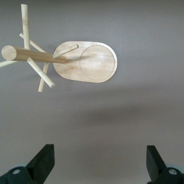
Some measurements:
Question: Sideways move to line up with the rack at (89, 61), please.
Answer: Left: 61 mm

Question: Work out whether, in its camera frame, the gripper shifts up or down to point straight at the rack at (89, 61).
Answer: Up

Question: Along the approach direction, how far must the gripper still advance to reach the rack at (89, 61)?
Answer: 382 mm

